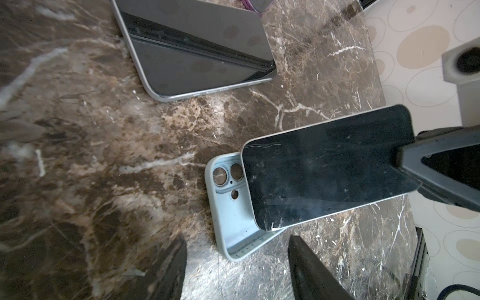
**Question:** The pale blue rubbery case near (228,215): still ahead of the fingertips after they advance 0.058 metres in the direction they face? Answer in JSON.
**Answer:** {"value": false}

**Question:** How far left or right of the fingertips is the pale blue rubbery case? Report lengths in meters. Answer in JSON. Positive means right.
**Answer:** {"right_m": -0.006}

